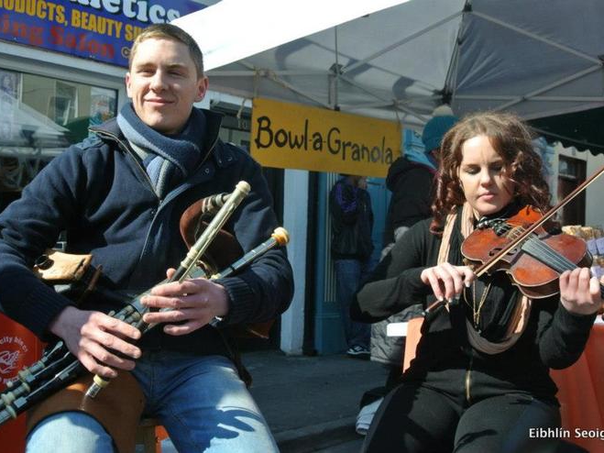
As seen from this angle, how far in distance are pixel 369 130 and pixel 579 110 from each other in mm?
1471

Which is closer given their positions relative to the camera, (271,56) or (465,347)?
(465,347)

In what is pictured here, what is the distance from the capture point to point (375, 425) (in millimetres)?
2218

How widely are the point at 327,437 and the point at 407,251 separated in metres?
2.40

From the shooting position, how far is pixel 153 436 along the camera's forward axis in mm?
2073

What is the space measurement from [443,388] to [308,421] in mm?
2690

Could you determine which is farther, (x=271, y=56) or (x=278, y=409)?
(x=278, y=409)

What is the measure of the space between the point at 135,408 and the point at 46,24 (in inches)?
153

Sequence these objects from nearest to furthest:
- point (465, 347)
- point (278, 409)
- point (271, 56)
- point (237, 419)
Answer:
point (237, 419) → point (465, 347) → point (271, 56) → point (278, 409)

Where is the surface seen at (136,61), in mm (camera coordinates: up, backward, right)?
(488, -2105, -492)

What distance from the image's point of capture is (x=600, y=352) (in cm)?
337

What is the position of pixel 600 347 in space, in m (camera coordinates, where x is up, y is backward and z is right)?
(-0.58, -3.38, 1.44)

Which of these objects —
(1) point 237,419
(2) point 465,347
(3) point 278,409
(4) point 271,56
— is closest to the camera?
(1) point 237,419

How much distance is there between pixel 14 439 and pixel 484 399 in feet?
6.47

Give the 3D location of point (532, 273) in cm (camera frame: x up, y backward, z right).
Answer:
(-14, -215, 71)

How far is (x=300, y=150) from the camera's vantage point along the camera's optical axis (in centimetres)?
441

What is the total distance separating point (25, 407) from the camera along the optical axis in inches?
67.1

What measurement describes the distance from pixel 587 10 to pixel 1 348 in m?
3.70

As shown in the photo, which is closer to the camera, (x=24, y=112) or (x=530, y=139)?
(x=530, y=139)

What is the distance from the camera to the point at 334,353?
294 inches

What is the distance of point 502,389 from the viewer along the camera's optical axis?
2.17 metres

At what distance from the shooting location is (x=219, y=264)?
1946mm

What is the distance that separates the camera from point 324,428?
4.61 meters
